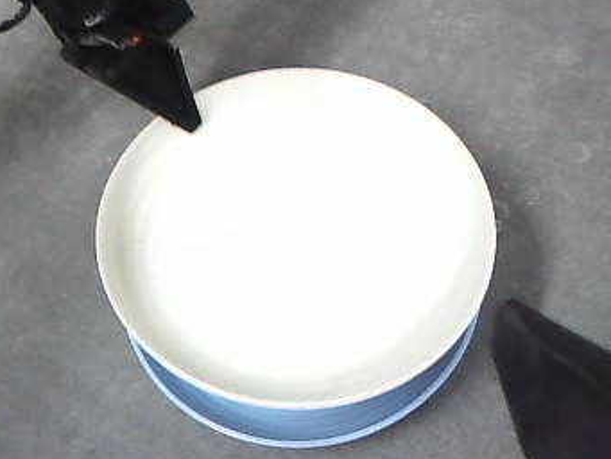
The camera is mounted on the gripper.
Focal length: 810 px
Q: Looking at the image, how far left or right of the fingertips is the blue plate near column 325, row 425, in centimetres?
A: right: 6.3 centimetres
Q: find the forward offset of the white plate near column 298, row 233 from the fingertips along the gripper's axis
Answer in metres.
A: 0.280 metres
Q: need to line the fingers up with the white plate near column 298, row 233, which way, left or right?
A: right
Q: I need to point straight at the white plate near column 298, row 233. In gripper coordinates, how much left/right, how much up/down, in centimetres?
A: right: 5.5 centimetres, down: 13.5 centimetres
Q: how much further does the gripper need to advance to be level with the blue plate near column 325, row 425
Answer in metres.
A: 0.212 metres
